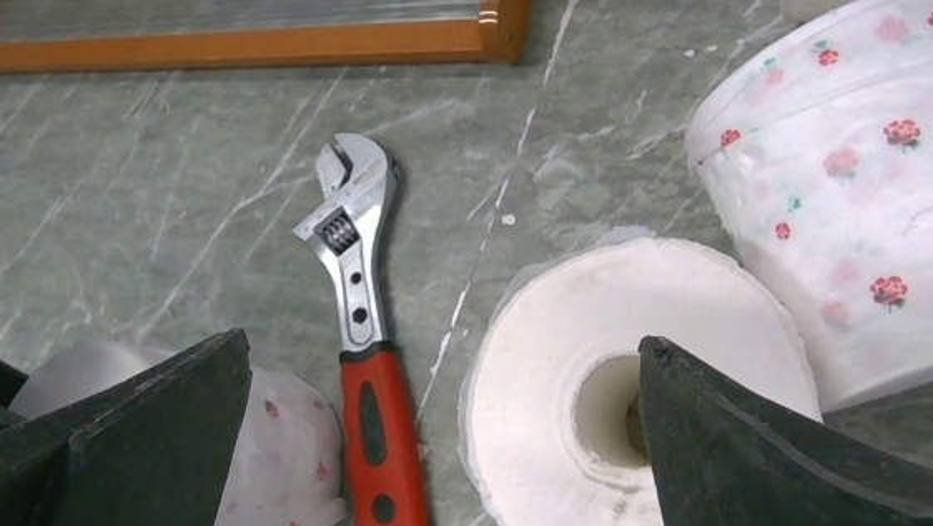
### Which side edge of the image is the plain white roll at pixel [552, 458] not nearer to than the orange handle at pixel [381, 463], left or right?
left

### An instruction says 'move ___ from the plain white roll to reach the orange handle' in the camera's view. Which word would make it wrong, right or left?
right

### Suppose we store range-from-camera for the plain white roll and the orange handle. Which gets the minimum of the two ranges, the plain white roll or the orange handle?
the plain white roll

### If an ultrasonic sensor beside the lens pinged both, which echo would return last: the orange handle or the plain white roll?
the orange handle

